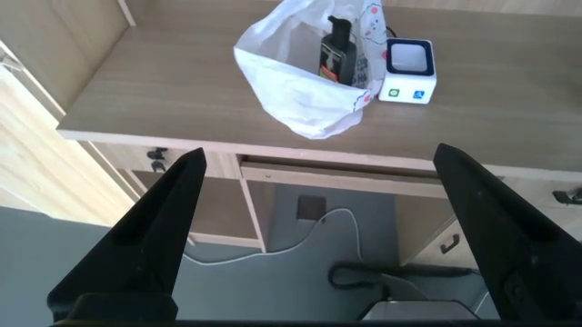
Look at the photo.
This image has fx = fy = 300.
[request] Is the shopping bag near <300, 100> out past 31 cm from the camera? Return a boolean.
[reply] true
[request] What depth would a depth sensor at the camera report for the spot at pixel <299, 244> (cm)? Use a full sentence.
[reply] The distance from the camera to the spot at pixel <299, 244> comes out to 113.9 cm.
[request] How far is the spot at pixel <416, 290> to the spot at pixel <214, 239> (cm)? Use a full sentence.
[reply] In the real scene, the spot at pixel <416, 290> and the spot at pixel <214, 239> are separated by 72.6 cm, point to point.
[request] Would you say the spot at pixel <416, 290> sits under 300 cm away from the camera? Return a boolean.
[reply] true
